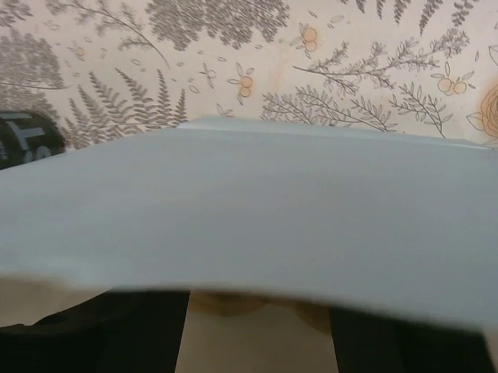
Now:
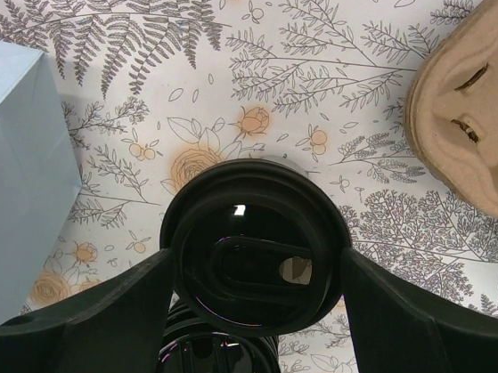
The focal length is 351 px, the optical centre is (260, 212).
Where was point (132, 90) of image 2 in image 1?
[454, 21]
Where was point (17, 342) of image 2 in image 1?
on the gripper
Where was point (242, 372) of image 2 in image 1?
out of view
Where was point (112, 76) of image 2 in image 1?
[435, 9]
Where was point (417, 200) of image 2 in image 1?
out of view
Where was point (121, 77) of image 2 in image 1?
[445, 8]
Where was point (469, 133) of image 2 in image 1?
out of view
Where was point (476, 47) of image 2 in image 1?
out of view
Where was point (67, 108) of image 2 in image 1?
[378, 48]
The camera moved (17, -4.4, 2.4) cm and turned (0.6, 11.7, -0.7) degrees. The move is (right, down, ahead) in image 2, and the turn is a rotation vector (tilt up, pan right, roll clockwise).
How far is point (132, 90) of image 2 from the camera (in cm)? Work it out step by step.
Same point in image 1: (454, 21)
Lens distortion: small
With the camera's turn undone = (454, 21) rotated by (-0.6, -11.7, 0.7) degrees = (370, 43)
Shift in x = 370 - 132 = 238 px
Pixels from centre = 370 - 260 = 110 px
Depth = (focal length * move right - pixels from centre * move ahead) / shift = (351 * 17 - 110 * 2.4) / 238 = (5967 - 264) / 238 = 5703 / 238 = 24.0 cm
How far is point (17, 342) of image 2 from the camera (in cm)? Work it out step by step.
Same point in image 1: it moves with the camera, so can't triangulate
Depth by eye ~ 5.3 cm
